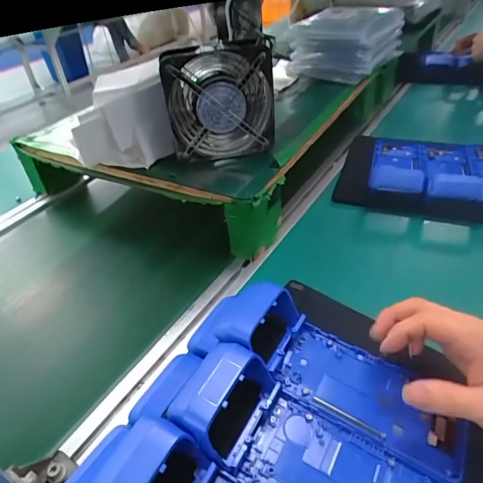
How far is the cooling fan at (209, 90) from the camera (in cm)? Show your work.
Opposite edges: (217, 41), (217, 160)
Real span ≈ 16.4 cm
Span in the image = 160 - 41 = 119 px
Focal length ≈ 390 px
Depth = focal length · real span / span in the image = 390 · 16.4 / 119 = 53.7 cm
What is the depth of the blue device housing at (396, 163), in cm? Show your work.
Opposite edges: (369, 176), (424, 176)
Real span ≈ 9.6 cm
Span in the image = 424 - 369 = 55 px
Depth = focal length · real span / span in the image = 390 · 9.6 / 55 = 68.1 cm
